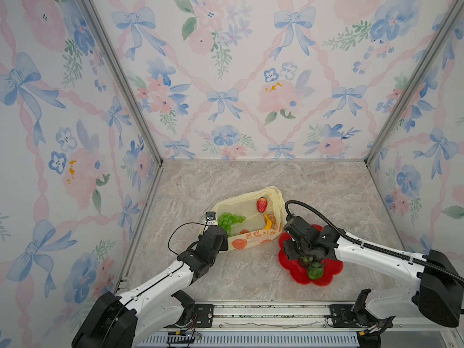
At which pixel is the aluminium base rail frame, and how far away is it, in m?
(228, 324), 0.743 m
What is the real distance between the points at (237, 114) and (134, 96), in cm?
45.8
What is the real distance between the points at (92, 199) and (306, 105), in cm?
93.1
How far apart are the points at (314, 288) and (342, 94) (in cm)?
82.2
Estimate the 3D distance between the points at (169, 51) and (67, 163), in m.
0.535
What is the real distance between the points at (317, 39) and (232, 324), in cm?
106.2
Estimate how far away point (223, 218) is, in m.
0.931
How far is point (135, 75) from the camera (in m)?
0.902
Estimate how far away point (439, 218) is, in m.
0.804
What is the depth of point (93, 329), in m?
0.419
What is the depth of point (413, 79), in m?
0.892
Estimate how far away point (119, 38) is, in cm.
79.7
